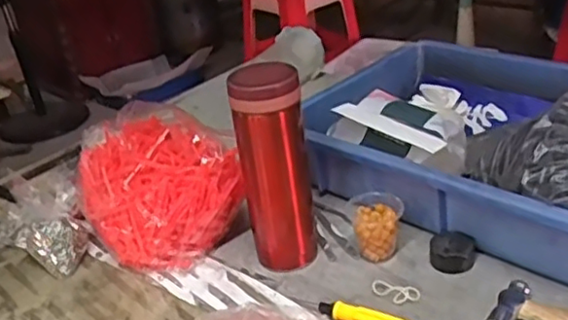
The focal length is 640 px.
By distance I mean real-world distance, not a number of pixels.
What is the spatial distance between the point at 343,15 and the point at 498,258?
2024 millimetres

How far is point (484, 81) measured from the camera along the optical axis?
0.81 meters

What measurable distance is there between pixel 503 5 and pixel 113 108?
1.72 metres

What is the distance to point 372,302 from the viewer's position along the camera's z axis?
540 mm

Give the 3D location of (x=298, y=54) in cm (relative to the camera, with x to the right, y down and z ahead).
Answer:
(2.2, -16.4, 100.0)

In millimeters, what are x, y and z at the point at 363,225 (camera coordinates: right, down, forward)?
(71, 59, 578)

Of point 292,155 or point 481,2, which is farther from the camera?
point 481,2

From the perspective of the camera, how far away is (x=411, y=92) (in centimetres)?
84.8

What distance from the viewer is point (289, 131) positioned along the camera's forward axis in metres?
0.54

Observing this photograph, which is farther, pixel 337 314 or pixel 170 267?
pixel 170 267

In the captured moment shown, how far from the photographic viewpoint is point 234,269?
0.60 metres

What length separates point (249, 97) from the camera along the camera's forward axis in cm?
51.7

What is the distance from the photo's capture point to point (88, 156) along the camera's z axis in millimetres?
665

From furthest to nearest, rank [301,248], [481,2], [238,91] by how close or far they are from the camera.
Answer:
[481,2] > [301,248] > [238,91]

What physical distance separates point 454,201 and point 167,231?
26.0 cm

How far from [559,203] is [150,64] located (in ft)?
8.33

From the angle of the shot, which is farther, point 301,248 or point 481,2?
point 481,2

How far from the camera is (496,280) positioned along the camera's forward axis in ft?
1.79

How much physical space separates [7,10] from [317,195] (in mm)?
2223

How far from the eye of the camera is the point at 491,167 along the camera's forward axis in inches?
24.03

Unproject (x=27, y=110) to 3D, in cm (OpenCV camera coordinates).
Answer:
(-107.1, -20.7, 265.1)

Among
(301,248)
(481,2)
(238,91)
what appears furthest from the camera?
(481,2)

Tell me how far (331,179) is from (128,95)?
2009 mm
